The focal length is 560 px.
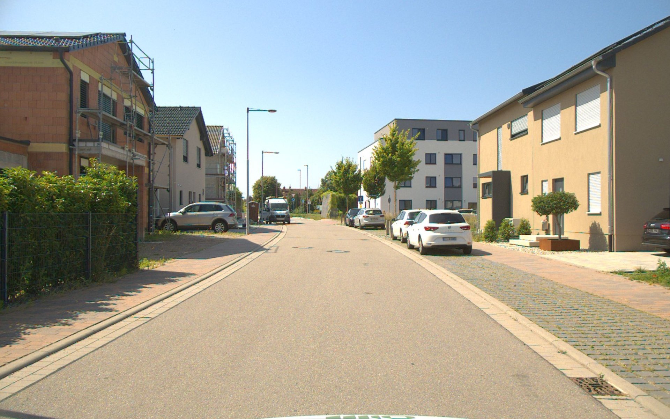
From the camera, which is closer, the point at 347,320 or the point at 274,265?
the point at 347,320

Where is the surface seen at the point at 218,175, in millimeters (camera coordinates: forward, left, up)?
(48555, 10484, 2513)

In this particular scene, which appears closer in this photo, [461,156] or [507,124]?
[507,124]

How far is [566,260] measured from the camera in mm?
15886

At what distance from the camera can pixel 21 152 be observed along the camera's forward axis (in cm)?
1716

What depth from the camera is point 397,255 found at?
1875 centimetres

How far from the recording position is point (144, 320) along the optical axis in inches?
296

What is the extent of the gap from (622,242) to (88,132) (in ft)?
59.9

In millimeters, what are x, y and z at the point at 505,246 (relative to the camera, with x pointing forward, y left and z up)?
(21713, -6346, -1477)

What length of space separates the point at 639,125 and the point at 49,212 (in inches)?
679

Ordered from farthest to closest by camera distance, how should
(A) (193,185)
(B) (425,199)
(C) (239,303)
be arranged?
(B) (425,199) → (A) (193,185) → (C) (239,303)

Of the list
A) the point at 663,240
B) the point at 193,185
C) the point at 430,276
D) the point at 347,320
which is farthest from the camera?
the point at 193,185

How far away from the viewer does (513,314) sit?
8.50 metres

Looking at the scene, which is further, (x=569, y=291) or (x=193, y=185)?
(x=193, y=185)

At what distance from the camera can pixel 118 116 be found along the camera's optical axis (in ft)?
74.5

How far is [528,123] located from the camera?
2568 centimetres

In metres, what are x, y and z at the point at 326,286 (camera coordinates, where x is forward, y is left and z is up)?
(11.16, 0.28, -1.52)

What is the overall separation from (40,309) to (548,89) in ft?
65.8

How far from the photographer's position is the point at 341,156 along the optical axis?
179 feet

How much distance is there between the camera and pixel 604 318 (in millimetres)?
7927

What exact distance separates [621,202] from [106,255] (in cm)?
1548

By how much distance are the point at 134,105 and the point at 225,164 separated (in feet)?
79.0

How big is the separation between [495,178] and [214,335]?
76.8 ft
